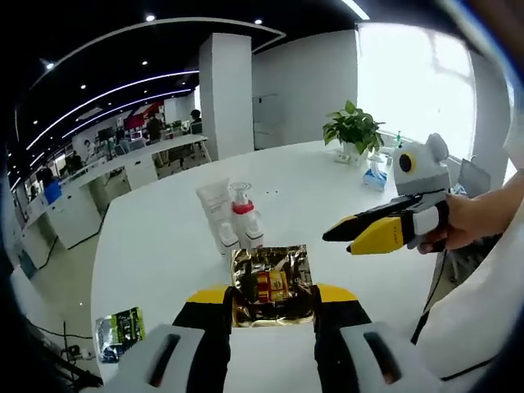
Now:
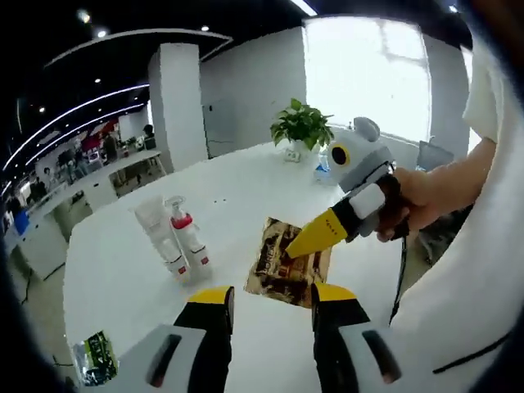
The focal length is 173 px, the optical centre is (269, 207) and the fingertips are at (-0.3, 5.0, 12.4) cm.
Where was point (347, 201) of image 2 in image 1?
[410, 215]
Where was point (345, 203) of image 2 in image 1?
[408, 216]
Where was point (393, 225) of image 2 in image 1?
[432, 242]
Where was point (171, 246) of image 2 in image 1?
[230, 229]
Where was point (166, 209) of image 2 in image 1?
[230, 193]
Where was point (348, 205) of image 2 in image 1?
[410, 219]
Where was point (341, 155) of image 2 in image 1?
[406, 163]
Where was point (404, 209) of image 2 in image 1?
[445, 229]
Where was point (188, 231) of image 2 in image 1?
[251, 217]
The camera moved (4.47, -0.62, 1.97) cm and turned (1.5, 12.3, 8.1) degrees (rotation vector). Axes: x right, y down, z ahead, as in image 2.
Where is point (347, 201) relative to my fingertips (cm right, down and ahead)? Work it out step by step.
Match in image 1: (410, 215)
Lens distortion: too large to triangulate
Estimated depth: about 13.0 cm
Right of the camera: about 6.3 cm
Down from the camera: about -0.5 cm
Offset = (right, down, depth) - fingertips = (6.3, -0.5, 13.0) - (-0.3, 5.0, 12.4) = (6.6, -5.5, 0.6) cm
Between the fingers? no
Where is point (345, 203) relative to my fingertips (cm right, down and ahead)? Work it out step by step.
Match in image 1: (408, 216)
Lens distortion: too large to triangulate
Estimated depth: about 13.0 cm
Right of the camera: about 6.1 cm
Down from the camera: about -0.3 cm
Offset = (right, down, depth) - fingertips = (6.1, -0.3, 13.0) - (-0.3, 5.0, 12.4) = (6.4, -5.3, 0.6) cm
Between the fingers? no
